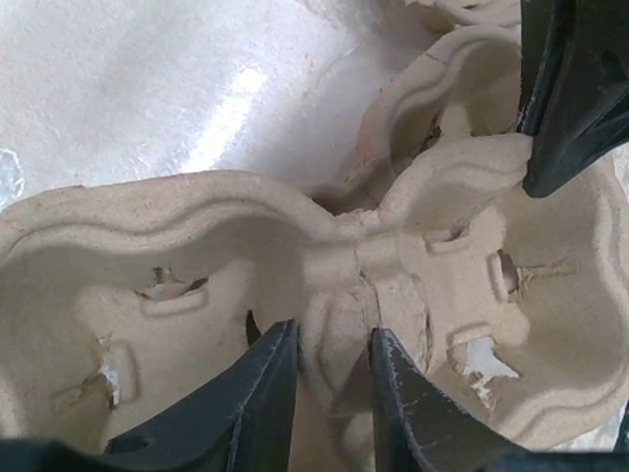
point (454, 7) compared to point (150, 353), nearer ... point (150, 353)
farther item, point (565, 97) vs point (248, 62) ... point (248, 62)
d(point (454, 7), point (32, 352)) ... 0.221 m
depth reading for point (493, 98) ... 0.254 m
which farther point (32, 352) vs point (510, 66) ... point (510, 66)
